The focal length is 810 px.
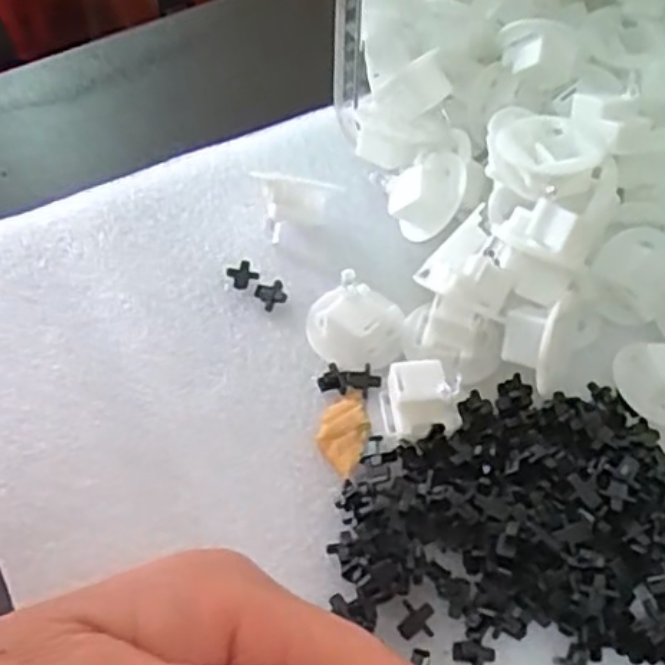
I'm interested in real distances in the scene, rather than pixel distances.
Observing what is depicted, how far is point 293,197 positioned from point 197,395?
75 millimetres

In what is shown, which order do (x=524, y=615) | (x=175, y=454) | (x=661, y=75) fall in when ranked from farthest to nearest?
(x=661, y=75) > (x=175, y=454) > (x=524, y=615)

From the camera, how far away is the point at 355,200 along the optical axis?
0.302 metres

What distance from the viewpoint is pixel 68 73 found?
0.344m

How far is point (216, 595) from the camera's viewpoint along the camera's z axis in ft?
0.496

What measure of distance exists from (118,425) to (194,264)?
65 mm

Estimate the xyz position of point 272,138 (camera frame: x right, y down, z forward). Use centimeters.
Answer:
(-2.4, -7.6, 31.8)

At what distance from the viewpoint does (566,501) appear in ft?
0.727

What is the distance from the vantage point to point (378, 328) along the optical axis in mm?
258

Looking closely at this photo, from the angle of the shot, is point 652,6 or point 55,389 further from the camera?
point 652,6

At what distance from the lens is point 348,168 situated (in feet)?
1.022

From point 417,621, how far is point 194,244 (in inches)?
5.83

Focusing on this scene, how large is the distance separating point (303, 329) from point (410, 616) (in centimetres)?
9.8

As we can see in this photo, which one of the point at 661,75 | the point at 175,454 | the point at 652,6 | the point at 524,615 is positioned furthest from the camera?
the point at 652,6

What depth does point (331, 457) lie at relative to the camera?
0.240 meters

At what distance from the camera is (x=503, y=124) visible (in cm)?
25.6

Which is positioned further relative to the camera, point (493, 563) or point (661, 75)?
point (661, 75)

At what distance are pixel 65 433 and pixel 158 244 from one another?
7.6 cm

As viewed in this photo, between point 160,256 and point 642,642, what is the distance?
0.191 metres

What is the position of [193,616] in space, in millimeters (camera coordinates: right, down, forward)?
(-25, 51, 146)

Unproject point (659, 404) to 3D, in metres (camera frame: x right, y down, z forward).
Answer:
(0.101, 0.022, 0.247)

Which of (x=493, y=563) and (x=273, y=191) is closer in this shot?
(x=493, y=563)

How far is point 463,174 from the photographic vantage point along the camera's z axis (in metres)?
0.276
